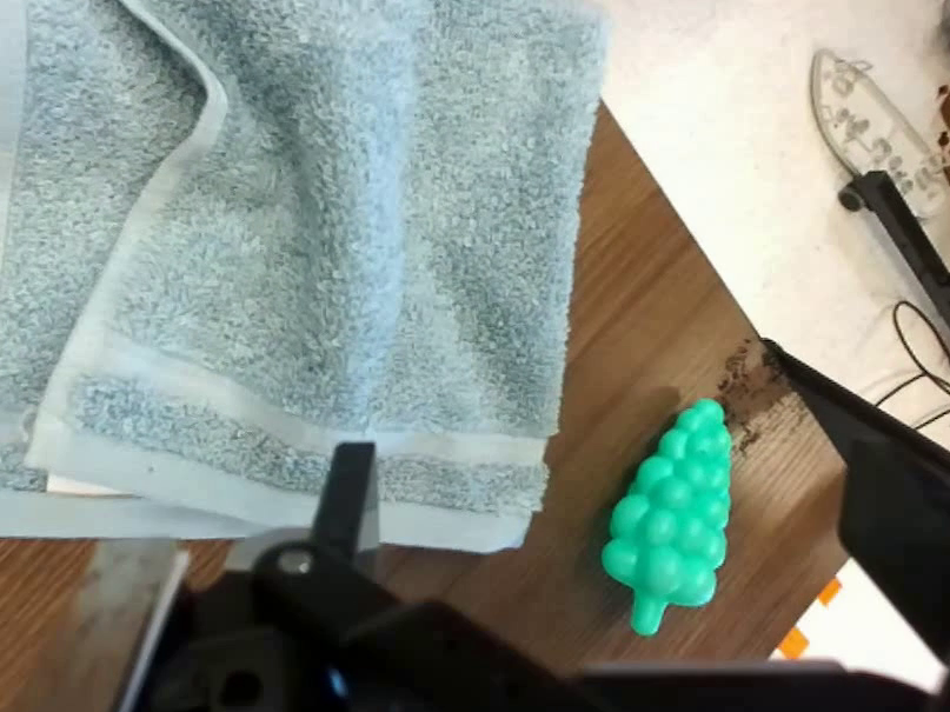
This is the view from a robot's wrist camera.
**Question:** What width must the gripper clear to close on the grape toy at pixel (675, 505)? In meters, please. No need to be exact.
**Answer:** 0.04 m

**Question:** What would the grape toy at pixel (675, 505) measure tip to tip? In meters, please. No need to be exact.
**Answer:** 0.08 m

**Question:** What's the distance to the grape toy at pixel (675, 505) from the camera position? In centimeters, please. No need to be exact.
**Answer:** 28 cm

